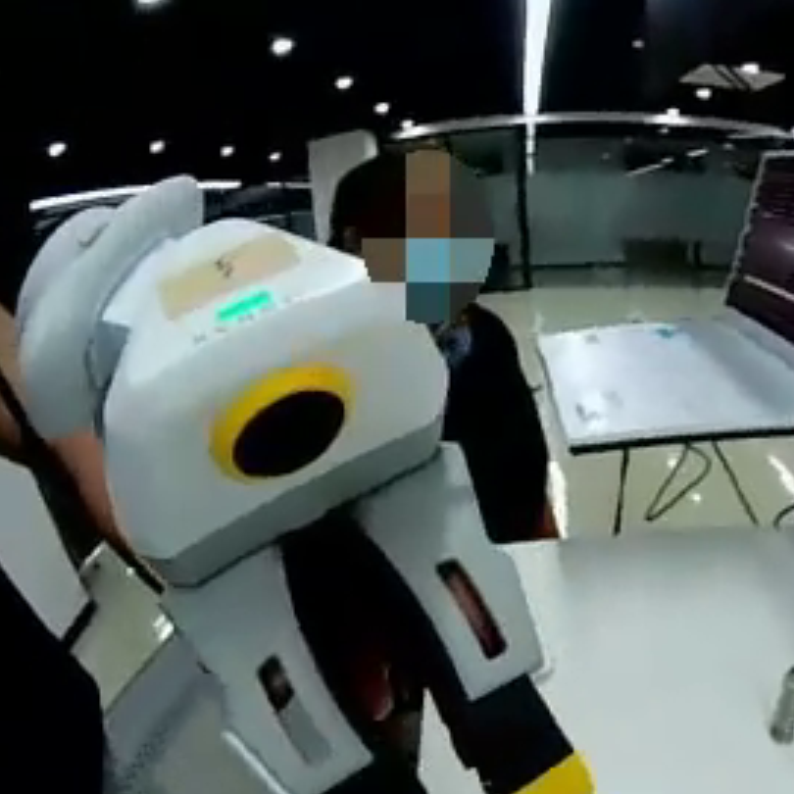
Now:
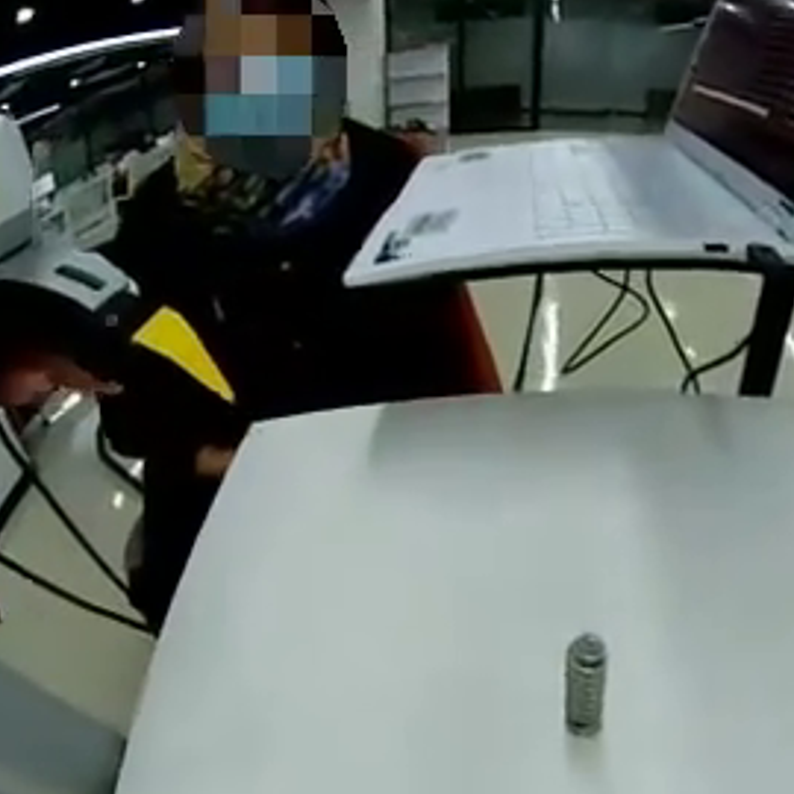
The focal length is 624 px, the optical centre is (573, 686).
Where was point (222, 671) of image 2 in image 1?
hidden
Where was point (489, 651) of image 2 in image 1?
[705, 705]
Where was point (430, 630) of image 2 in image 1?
[659, 695]
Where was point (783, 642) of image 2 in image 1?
out of view
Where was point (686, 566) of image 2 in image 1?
out of view
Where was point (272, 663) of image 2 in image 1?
hidden
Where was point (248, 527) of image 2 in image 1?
hidden
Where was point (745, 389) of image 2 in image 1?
out of view
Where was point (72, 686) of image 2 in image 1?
out of view
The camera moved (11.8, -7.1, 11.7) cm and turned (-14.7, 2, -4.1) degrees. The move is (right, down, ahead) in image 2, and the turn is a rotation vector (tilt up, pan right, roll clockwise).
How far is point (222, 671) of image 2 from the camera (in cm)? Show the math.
Same point in image 1: hidden, so can't triangulate
Depth by eye ≈ 28.4 cm
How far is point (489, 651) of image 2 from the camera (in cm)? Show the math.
Same point in image 1: (705, 705)
Lens distortion: small
Without the rotation = (705, 705) rotated by (14.7, -2, 4.1) degrees = (689, 552)
Shift in x = 689 − 489 = 200 px
Pixels from centre = 689 − 573 = 116 px
Depth = (focal length × move right − pixels from centre × move ahead) ÷ shift = (624 × 11.8 − 116 × 11.7) ÷ 200 = (7363.2 − 1357.2) ÷ 200 = 6006 ÷ 200 = 30.0 cm
